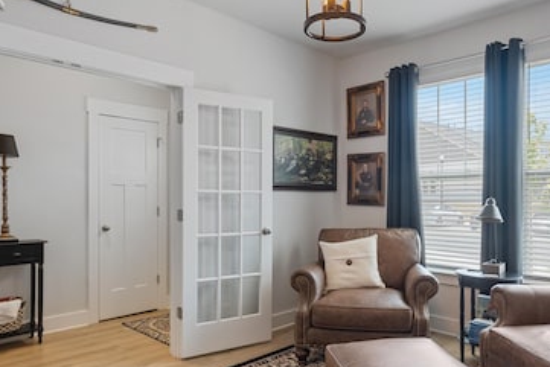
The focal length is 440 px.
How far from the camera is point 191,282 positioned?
3.33 meters

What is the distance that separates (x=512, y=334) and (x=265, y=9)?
2.89 m

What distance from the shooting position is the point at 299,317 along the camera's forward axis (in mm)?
3159

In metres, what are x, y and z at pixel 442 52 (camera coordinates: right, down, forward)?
(1.48, -1.14, 3.76)

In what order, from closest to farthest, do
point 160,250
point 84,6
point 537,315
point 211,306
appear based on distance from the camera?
point 537,315 → point 84,6 → point 211,306 → point 160,250

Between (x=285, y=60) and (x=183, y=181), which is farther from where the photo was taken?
(x=285, y=60)

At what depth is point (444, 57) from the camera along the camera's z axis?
375cm

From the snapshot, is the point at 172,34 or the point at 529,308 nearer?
the point at 529,308

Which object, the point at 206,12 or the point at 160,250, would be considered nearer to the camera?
the point at 206,12

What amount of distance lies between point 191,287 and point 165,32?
1.87 metres

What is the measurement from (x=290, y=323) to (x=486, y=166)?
2.25m

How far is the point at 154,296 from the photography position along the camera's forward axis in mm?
4861

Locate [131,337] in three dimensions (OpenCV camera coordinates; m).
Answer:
(-1.23, 1.34, 3.91)

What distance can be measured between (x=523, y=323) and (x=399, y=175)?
1.76 meters

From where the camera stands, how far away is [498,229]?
3216mm

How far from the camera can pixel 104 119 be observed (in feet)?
14.9

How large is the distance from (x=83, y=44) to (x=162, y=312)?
292 cm

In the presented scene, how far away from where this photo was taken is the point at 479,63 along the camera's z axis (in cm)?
352

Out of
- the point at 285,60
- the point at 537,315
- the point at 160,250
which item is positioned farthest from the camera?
the point at 160,250

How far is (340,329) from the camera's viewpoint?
299 cm

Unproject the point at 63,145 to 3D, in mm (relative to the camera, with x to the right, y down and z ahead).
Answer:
(-1937, -344, 4294)

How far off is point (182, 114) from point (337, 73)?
1.93 meters

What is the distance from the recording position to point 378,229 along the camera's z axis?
3.78 metres
